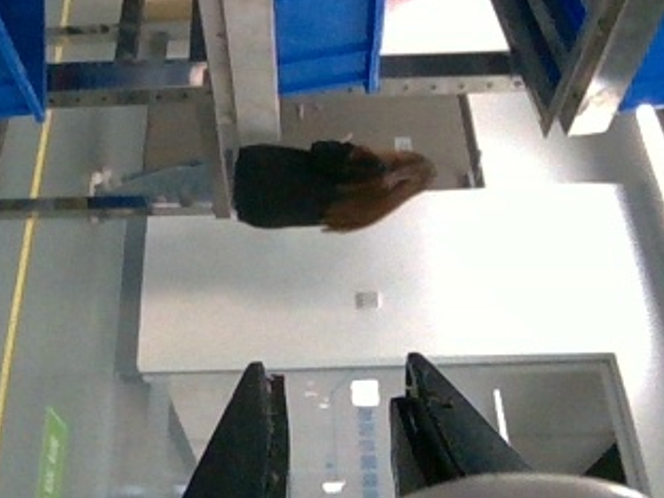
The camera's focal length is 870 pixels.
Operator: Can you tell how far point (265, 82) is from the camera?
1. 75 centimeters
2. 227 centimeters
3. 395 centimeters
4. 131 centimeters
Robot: 4.
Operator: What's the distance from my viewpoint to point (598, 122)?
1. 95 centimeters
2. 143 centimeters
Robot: 2.
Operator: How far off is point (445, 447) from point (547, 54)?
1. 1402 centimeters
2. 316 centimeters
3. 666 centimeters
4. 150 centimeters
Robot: 4.
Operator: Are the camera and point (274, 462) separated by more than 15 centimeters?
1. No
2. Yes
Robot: 1.
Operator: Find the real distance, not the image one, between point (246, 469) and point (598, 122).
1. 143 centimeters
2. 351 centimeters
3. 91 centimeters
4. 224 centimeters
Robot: 1.
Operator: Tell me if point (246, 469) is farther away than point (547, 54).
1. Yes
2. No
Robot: 2.
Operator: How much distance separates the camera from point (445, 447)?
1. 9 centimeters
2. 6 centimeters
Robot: 1.
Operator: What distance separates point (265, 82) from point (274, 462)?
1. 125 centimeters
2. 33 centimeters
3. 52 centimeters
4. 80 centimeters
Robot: 1.
